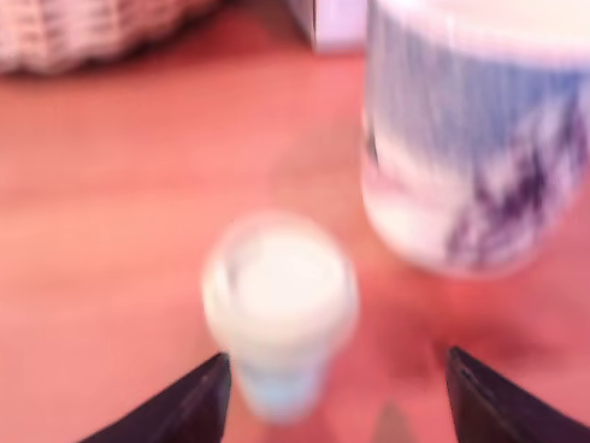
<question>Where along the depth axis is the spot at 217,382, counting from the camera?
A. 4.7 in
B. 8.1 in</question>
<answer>A</answer>
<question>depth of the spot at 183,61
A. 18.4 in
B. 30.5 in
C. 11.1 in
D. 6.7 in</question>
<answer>C</answer>
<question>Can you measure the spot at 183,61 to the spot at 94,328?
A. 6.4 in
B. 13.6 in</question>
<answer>A</answer>
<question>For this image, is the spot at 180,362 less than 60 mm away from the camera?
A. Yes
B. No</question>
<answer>B</answer>
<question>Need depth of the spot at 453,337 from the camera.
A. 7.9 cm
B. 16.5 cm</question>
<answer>B</answer>
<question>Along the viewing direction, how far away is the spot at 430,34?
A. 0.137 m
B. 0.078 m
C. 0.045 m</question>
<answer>A</answer>
